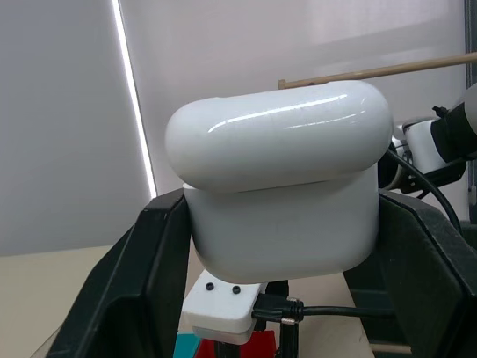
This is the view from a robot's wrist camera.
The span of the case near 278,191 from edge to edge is 5 centimetres.
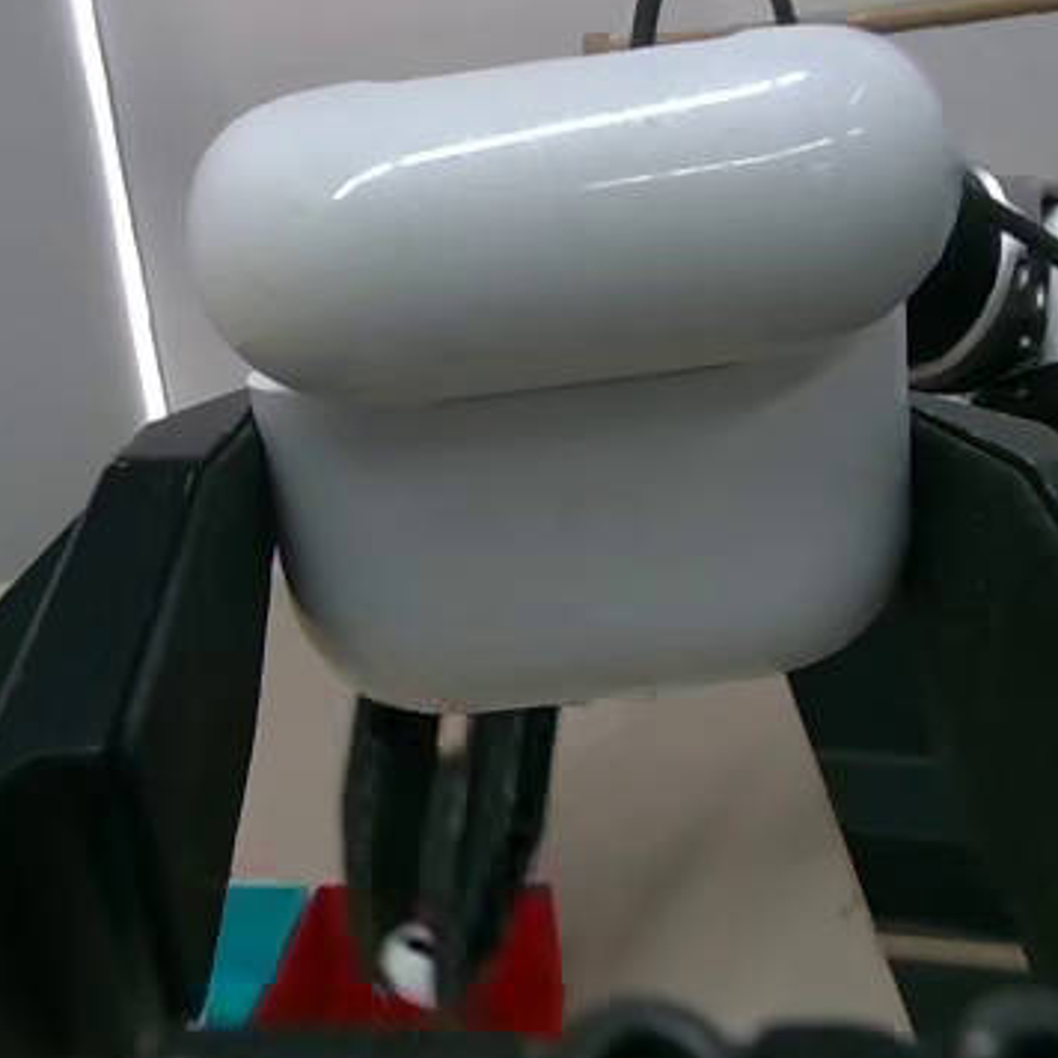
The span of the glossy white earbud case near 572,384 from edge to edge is 5 centimetres.
